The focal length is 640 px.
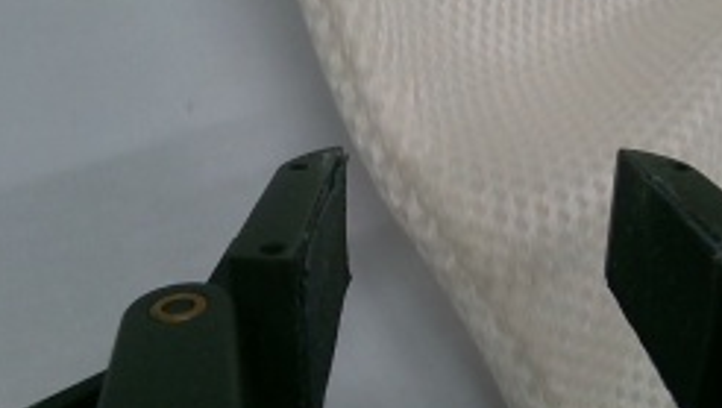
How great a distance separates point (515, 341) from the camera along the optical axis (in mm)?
124

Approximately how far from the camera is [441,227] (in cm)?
12.6

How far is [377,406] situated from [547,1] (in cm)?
11.2

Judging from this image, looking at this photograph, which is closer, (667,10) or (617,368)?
(617,368)

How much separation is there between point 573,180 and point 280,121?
66mm

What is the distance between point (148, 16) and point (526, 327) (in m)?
0.11

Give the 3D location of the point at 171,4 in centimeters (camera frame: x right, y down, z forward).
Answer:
(-4.3, -4.6, 14.9)

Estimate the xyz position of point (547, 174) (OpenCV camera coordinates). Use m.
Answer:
(0.040, -0.006, 0.134)

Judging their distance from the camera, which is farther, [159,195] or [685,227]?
[159,195]

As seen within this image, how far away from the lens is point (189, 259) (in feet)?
0.43

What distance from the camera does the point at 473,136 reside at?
0.14 meters

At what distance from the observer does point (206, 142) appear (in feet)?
0.46

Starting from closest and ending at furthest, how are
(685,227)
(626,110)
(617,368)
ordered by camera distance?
(685,227) → (617,368) → (626,110)

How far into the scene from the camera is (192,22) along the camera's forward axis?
0.15m

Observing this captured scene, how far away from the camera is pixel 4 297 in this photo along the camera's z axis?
124mm

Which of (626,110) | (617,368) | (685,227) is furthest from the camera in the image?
(626,110)

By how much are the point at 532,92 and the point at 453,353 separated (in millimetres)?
66

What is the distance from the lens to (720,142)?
156mm

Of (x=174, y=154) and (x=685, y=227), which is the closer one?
(x=685, y=227)

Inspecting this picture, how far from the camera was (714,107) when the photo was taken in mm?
157

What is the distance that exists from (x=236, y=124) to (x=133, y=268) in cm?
3.7

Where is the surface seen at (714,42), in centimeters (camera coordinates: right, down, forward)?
(9.6, -4.4, 16.4)
